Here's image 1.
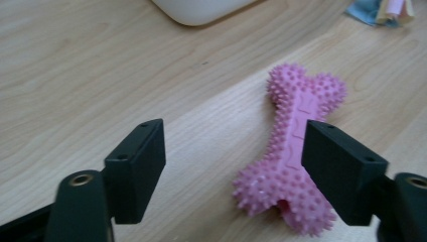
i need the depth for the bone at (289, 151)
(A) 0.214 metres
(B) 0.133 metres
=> (B) 0.133 metres
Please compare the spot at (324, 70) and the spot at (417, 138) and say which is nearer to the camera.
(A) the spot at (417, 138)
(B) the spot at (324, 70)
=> (A) the spot at (417, 138)
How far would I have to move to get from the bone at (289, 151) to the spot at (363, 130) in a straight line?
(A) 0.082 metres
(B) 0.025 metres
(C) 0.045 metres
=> (A) 0.082 metres
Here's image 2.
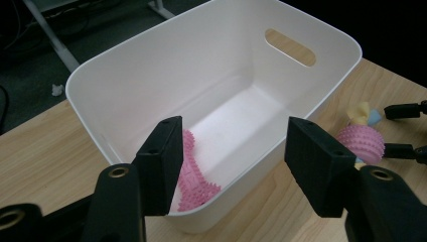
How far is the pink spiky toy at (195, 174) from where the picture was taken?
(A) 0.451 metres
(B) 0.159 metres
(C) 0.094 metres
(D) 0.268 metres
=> (D) 0.268 metres
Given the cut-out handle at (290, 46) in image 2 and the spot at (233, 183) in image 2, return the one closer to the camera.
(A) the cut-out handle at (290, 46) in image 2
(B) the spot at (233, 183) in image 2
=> (B) the spot at (233, 183) in image 2
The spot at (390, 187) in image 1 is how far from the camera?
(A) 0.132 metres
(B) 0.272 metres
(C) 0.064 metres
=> (C) 0.064 metres
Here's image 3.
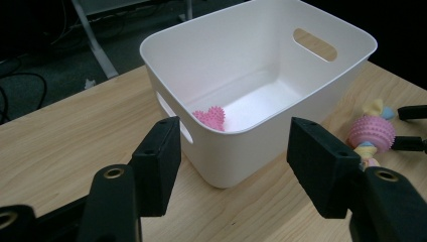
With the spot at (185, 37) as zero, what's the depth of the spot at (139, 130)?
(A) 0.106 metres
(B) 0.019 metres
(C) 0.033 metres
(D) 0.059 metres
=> (D) 0.059 metres
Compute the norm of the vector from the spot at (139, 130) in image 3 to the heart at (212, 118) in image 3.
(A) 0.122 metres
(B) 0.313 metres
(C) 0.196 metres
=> (A) 0.122 metres
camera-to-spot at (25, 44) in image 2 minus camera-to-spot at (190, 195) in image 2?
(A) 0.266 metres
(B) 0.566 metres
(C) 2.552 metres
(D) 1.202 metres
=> (D) 1.202 metres
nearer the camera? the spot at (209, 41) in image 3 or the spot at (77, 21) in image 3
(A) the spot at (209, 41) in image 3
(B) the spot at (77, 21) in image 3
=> (A) the spot at (209, 41) in image 3
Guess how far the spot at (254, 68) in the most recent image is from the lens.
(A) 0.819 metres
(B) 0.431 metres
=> (B) 0.431 metres
